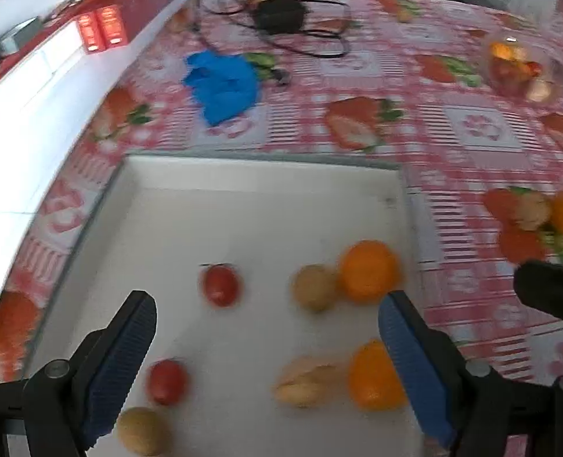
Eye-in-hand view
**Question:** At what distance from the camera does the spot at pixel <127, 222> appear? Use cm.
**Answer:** ~25.3 cm.

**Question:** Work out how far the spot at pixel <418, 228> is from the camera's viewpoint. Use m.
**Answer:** ~0.240 m.

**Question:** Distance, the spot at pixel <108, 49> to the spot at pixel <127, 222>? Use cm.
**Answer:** ~210.6 cm.

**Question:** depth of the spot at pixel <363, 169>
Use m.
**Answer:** ~0.239 m.

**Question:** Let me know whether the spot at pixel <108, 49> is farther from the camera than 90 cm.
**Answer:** Yes.

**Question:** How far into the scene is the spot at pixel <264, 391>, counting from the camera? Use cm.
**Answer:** ~17.6 cm.

